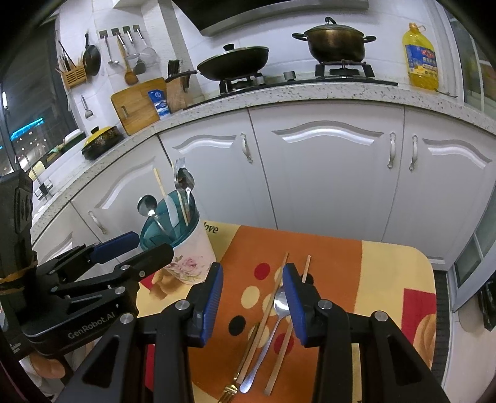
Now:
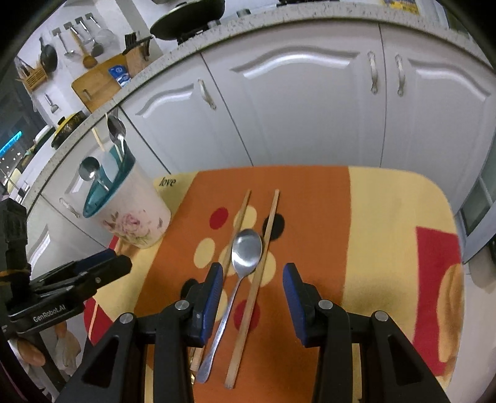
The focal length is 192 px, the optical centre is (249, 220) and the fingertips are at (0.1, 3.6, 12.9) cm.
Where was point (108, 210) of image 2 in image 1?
[175, 253]
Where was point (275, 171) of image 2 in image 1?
[307, 239]
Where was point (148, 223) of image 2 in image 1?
[202, 266]
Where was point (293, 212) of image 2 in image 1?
[320, 273]
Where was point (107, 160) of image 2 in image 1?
[169, 204]
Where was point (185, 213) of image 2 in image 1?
[231, 261]
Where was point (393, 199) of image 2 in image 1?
[391, 266]
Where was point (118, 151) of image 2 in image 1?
[180, 198]
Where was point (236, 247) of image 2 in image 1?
[278, 296]
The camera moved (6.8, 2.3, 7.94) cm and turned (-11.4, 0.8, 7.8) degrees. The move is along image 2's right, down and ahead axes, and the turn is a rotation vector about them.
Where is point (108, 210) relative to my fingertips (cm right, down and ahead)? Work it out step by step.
Same point in image 1: (175, 253)
Lens distortion: too large to triangulate
Depth by eye ≈ 19.5 cm
Right of the camera ≈ -18.0 cm
Down from the camera ≈ -1.3 cm
From the fingertips = (right, down, depth) - fingertips = (-18.0, -1.3, 19.5) - (0.1, 3.6, 12.9) = (-18.1, -4.9, 6.6) cm
Between the fingers? no
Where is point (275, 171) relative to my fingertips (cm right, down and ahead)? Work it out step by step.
Same point in image 1: (307, 239)
Lens distortion: too large to triangulate
Depth by eye ≈ 27.7 cm
Right of the camera = (x - centre x) · depth / focal length = (275 - 249) · 27.7 / 192 = 3.8 cm
Down from the camera = (y - centre y) · depth / focal length = (171 - 220) · 27.7 / 192 = -7.1 cm
From the fingertips = (right, down, depth) - fingertips = (3.8, -7.1, 27.7) - (0.1, 3.6, 12.9) = (3.7, -10.7, 14.8) cm
Between the fingers? no
